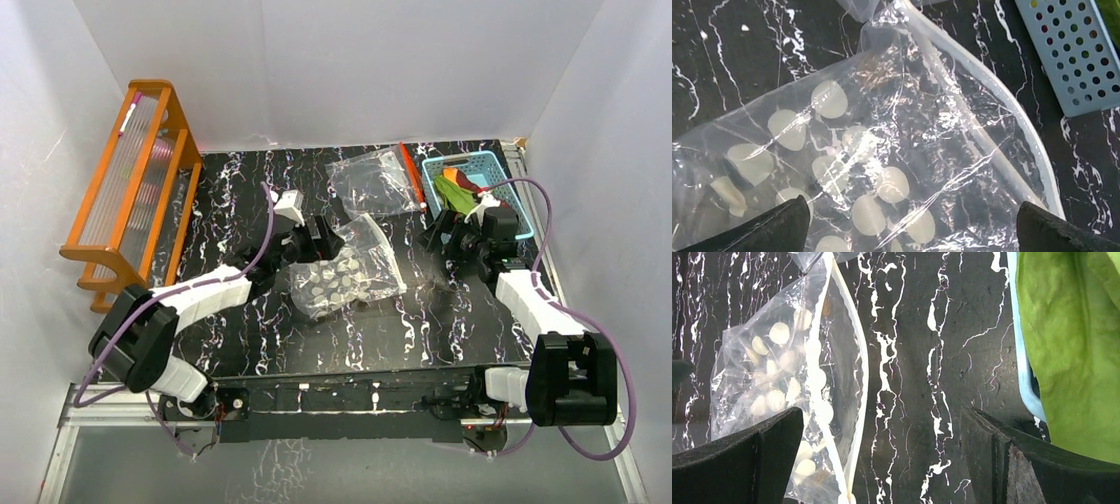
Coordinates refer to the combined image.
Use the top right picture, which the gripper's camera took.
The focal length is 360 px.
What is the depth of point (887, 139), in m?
0.291
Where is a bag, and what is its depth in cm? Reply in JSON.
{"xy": [884, 206], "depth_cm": 27.8}
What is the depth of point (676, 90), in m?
0.217
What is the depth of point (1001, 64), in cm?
38.0
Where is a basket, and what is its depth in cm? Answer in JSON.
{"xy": [1067, 42], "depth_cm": 37.3}
